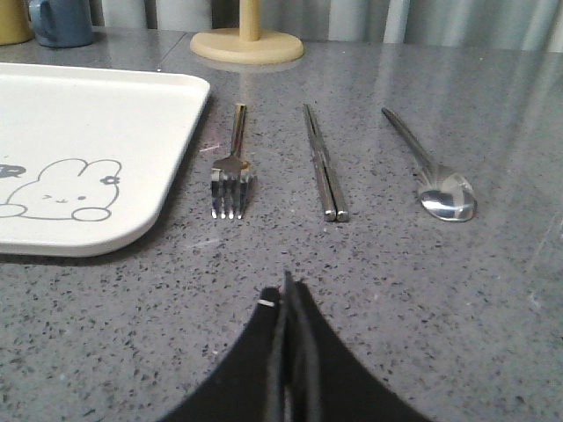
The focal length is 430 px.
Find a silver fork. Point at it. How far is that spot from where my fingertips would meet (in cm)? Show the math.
Where the fingertips would meet: at (289, 319), depth ≈ 11.7 cm
Silver fork: at (231, 170), depth ≈ 26.6 cm
Ahead = object depth - fingertip depth = 26.6 - 11.7 = 14.9 cm
Right of the fingertips ≈ -3.2 cm
Down from the fingertips ≈ -5.0 cm
Straight-line distance = √(ahead² + right² + down²) = √(14.9² + (-3.2)² + (-5.0)²) = 16.0 cm
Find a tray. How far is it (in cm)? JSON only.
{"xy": [94, 140], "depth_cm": 32.1}
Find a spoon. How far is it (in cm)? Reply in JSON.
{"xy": [446, 195], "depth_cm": 27.9}
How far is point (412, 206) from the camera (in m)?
0.27
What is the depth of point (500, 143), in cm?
36.0
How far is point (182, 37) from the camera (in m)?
0.61
